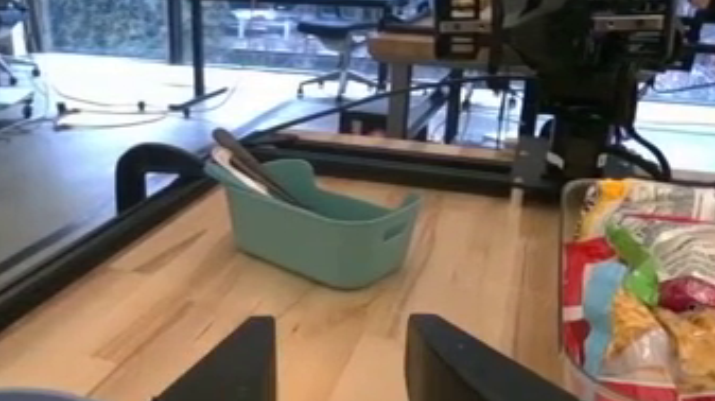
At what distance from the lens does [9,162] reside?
3465 mm

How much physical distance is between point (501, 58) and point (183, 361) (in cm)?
34.1

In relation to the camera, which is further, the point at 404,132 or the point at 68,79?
the point at 68,79

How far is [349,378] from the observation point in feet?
1.349

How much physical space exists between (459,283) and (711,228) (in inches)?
8.80

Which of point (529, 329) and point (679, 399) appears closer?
point (679, 399)

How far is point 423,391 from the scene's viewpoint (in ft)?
0.317

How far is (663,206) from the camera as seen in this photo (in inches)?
16.05

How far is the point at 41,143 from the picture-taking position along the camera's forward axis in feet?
12.549

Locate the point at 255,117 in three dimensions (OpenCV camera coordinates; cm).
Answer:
(-64.1, -51.1, 424.5)

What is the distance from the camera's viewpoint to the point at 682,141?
3.562m

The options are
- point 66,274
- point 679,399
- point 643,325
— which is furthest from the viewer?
point 66,274

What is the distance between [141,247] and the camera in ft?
1.892

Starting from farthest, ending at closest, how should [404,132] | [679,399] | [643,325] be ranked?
1. [404,132]
2. [643,325]
3. [679,399]

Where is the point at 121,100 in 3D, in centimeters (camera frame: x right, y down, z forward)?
(-164.7, -69.6, 467.5)

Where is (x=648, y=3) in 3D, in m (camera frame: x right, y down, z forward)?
(0.210, -0.144, 0.530)

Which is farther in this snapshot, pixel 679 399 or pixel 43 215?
pixel 43 215

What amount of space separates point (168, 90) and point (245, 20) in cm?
74.1

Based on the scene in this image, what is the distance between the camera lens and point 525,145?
30.76 inches

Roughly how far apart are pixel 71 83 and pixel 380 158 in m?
4.571

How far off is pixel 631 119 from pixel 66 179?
10.045ft

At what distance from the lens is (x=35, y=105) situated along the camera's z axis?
4370mm

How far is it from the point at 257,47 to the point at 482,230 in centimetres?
453.9
